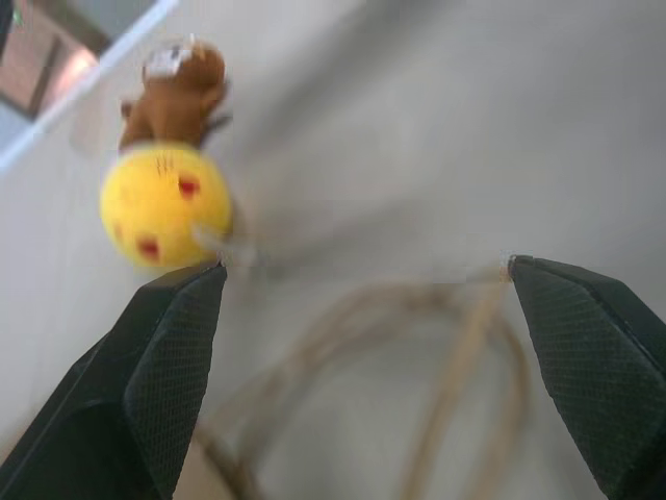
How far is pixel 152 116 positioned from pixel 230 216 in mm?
139

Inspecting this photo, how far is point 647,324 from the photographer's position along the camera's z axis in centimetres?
6.5

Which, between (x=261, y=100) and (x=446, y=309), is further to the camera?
(x=261, y=100)

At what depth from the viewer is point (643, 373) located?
60 millimetres

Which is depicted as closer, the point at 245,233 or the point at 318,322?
the point at 318,322

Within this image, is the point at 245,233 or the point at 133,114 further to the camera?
the point at 133,114

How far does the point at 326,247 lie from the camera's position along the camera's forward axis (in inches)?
7.35

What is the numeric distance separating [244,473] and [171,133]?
0.24m

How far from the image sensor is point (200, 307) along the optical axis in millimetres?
84

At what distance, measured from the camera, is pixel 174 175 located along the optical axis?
20.6cm

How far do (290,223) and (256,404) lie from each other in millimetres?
88

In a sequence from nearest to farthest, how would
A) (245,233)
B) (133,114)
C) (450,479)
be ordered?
(450,479) < (245,233) < (133,114)

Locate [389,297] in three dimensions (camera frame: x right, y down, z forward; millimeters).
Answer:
(21, 18, 156)

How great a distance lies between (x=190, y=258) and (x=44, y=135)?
592mm

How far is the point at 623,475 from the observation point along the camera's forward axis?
0.06m

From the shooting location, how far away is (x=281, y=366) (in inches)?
6.63

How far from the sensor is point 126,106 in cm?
32.9

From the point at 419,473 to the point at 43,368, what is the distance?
0.28 m

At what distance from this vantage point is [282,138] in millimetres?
252

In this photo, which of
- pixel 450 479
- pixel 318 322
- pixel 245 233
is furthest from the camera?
pixel 245 233

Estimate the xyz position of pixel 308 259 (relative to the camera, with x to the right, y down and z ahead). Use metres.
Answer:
(-0.012, 0.004, 0.189)

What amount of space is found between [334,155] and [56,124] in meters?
0.60

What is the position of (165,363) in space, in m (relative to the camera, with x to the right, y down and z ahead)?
(-0.027, 0.018, 0.067)
